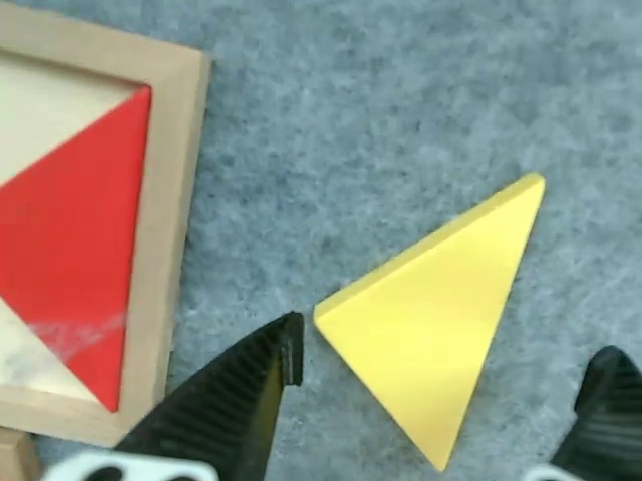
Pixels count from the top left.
Query: Compute the depth of the yellow triangle near (431, 331) in camera coordinates. I need it in centimeters. Answer in a sentence.
Result: The estimated depth of the yellow triangle near (431, 331) from the camera is 12.5 cm.
Query: What is the depth separation between the wooden tray near (171, 200) and pixel (474, 425), the farther of the two? I need it in centimeters. Answer in a sentence.
Result: In this image, pixel (474, 425) is behind the wooden tray near (171, 200) by roughly 3.3 cm.
Query: How far apart, point to point, are the red triangle near (69, 221) and the wooden tray near (171, 200)? I need it in centimeters. Answer in a sentence.
Result: The wooden tray near (171, 200) lies at a distance from the red triangle near (69, 221) of about 2.7 cm.
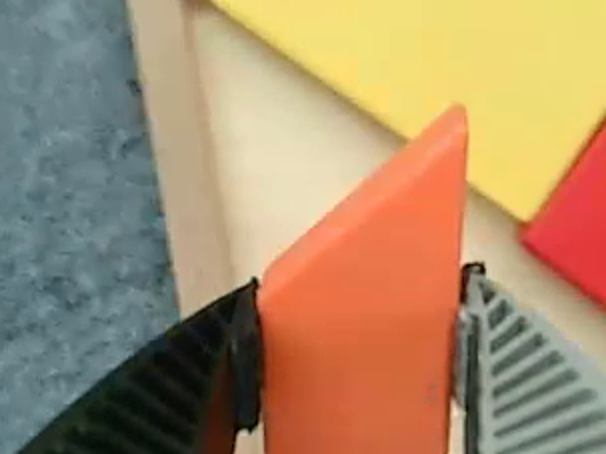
Query: Compute the depth of the orange parallelogram near (361, 341) in camera coordinates. I need it in centimeters. Answer in a sentence.
Result: The estimated depth of the orange parallelogram near (361, 341) from the camera is 12.3 cm.
Query: How far apart, point to point, are the yellow triangle near (505, 43) and the orange parallelogram near (361, 341)? I need it in centimeters. Answer in a sentence.
Result: The orange parallelogram near (361, 341) lies at a distance from the yellow triangle near (505, 43) of about 6.5 cm.
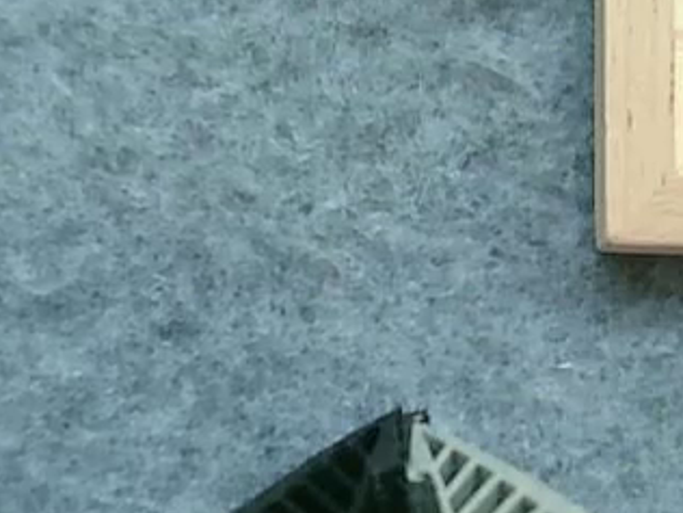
Query: Compute the depth of pixel (91, 50) in camera coordinates. I need it in centimeters. Answer in a sentence.
Result: The estimated depth of pixel (91, 50) from the camera is 14.5 cm.
Query: How far apart, point to point, are pixel (264, 397) and pixel (643, 511)? I need it in centimeters. Answer in a sentence.
Result: Pixel (643, 511) lies at a distance from pixel (264, 397) of about 5.4 cm.
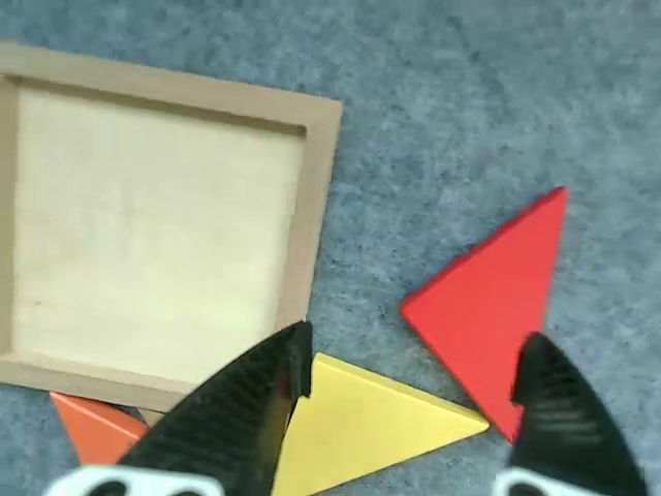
Query: Compute the depth of pixel (152, 341) in camera coordinates. I need it in centimeters. Answer in a sentence.
Result: The estimated depth of pixel (152, 341) from the camera is 17.8 cm.
Query: How far apart, point to point, are pixel (319, 482) and the tray near (315, 207)? I need it in centimeters. Answer in a sentence.
Result: The tray near (315, 207) lies at a distance from pixel (319, 482) of about 10.5 cm.
